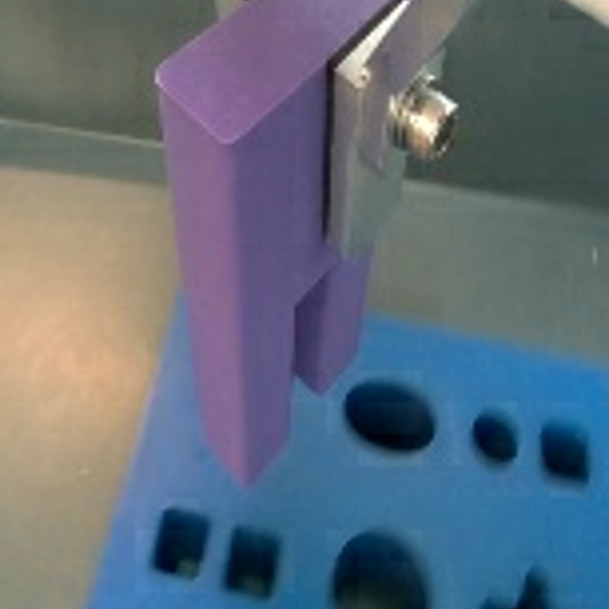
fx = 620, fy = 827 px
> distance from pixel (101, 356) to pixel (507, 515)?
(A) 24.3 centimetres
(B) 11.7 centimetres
A
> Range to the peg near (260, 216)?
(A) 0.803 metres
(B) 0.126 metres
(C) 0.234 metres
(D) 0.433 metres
B
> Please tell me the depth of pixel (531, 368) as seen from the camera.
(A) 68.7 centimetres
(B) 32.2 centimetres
B
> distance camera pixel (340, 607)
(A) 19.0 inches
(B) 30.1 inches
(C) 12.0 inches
C
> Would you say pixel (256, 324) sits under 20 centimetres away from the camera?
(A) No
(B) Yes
B
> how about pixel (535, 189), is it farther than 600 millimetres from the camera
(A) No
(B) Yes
A
